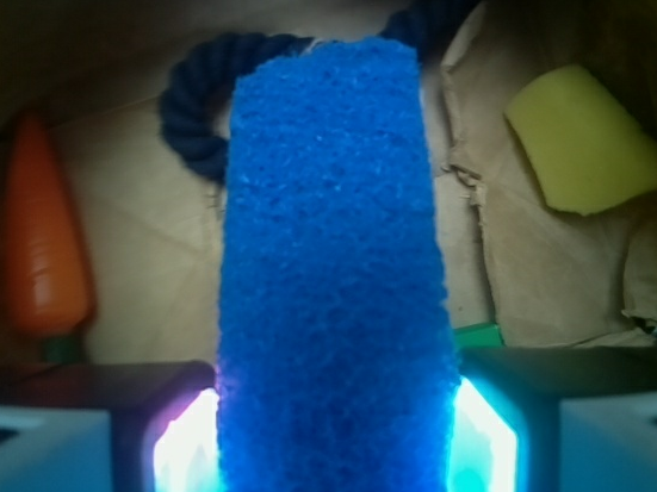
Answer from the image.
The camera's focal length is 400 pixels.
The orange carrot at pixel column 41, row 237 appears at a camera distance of 15 centimeters.
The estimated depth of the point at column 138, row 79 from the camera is 16 centimeters.
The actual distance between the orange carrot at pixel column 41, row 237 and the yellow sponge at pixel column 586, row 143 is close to 21 centimeters.
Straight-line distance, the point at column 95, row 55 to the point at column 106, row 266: 9 centimeters.
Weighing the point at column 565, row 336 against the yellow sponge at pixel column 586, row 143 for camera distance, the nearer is the yellow sponge at pixel column 586, row 143.
